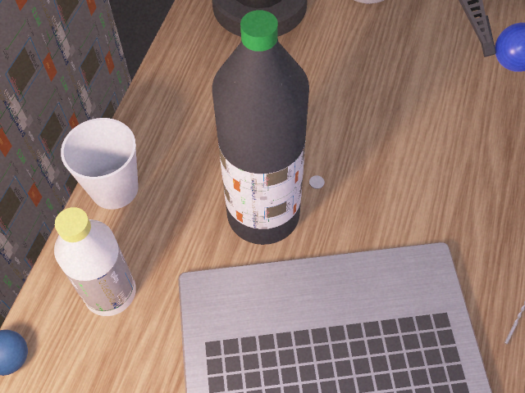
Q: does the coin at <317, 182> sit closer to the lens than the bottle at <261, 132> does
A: No.
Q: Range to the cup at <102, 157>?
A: 80.8 centimetres.
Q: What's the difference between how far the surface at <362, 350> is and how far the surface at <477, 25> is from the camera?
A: 11.5 centimetres.
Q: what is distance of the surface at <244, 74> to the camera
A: 55.5 centimetres.
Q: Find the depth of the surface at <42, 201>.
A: 146.9 centimetres.
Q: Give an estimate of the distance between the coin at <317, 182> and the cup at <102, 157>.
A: 26.4 centimetres.
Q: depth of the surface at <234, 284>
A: 73.9 centimetres.
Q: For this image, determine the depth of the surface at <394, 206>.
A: 80.1 centimetres.
